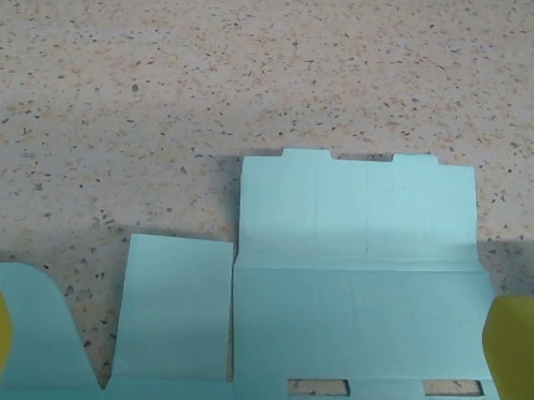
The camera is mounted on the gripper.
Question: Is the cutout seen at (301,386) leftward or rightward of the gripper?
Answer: right

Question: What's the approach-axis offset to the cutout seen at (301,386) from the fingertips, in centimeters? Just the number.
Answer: 3.5

